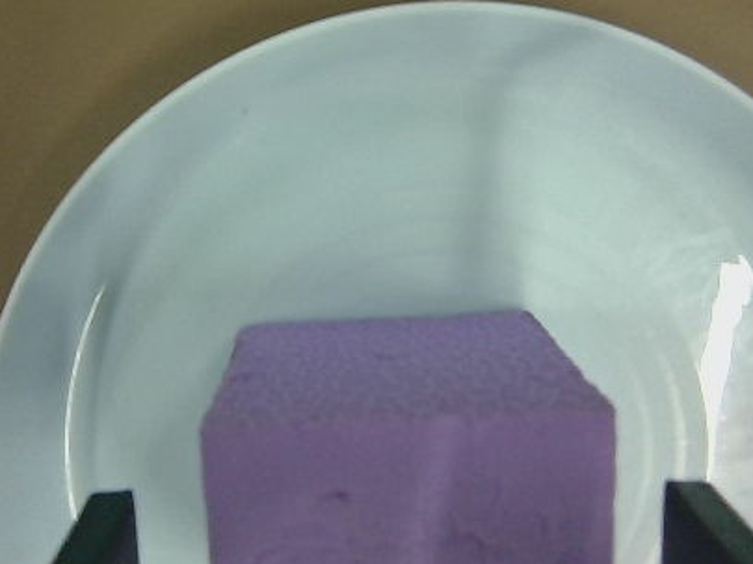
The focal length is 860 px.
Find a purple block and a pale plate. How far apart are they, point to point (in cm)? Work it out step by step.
Purple block: pixel (400, 473), depth: about 14.4 cm
Pale plate: pixel (346, 175), depth: about 19.2 cm
Gap across the image: about 5.1 cm
Depth gap = 19.2 - 14.4 = 4.8 cm
Total distance = sqrt(gap across the image^2 + depth gap^2) = sqrt(5.1^2 + 4.8^2) = 7.0 cm
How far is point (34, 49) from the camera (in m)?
0.19
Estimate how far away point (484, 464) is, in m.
0.14
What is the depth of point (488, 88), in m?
0.19
